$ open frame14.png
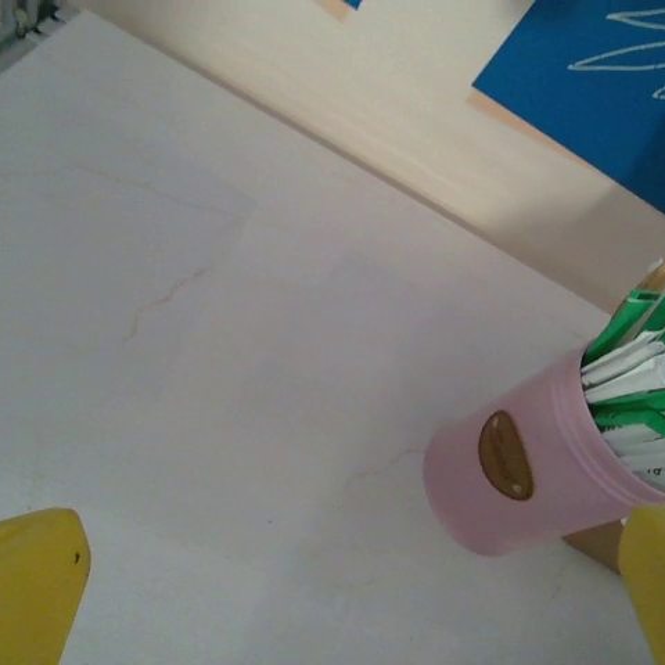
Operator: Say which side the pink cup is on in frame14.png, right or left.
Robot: Right.
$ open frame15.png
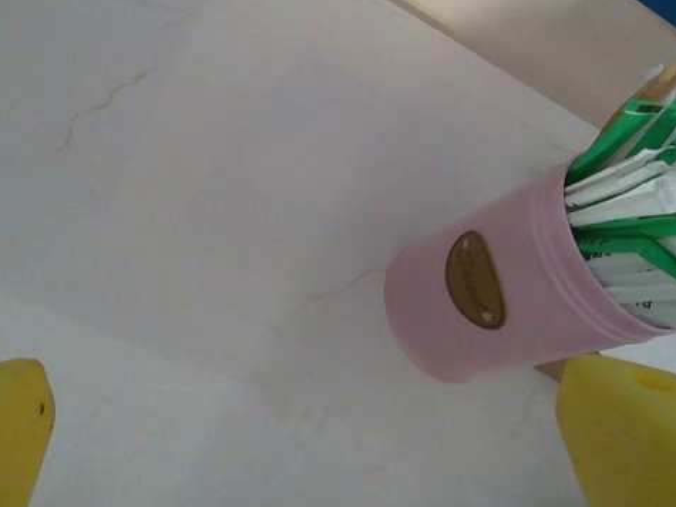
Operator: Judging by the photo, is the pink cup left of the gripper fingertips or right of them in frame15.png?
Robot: Right.
